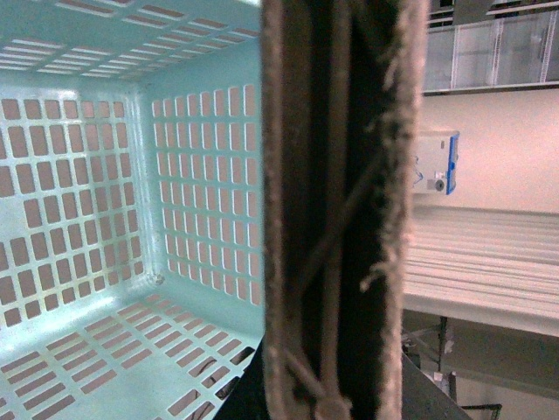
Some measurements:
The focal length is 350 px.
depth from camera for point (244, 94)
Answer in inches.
10.2
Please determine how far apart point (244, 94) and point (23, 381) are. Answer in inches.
10.6
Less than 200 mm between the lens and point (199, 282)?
no
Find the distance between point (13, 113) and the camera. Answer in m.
0.253
